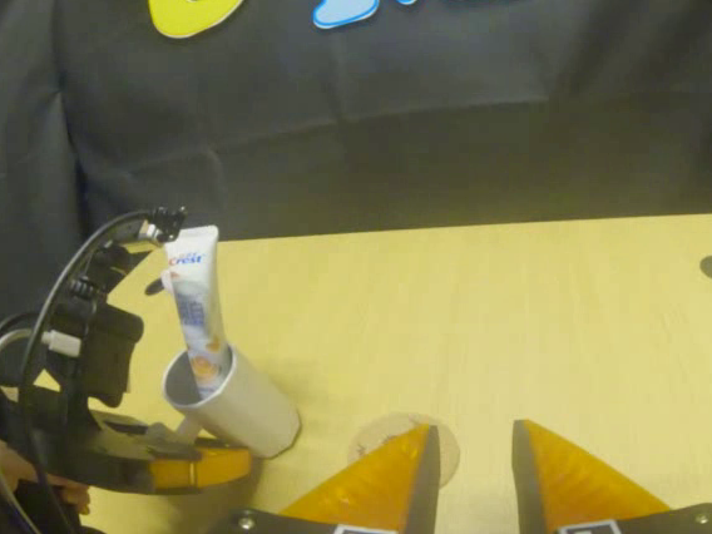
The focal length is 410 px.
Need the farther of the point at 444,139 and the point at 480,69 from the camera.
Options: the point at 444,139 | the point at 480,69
the point at 444,139
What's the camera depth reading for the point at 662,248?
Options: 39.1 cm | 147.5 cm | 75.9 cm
39.1 cm
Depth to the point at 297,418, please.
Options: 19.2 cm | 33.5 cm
33.5 cm
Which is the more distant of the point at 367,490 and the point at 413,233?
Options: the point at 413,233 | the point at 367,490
the point at 413,233
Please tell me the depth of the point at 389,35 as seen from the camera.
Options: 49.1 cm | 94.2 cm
49.1 cm
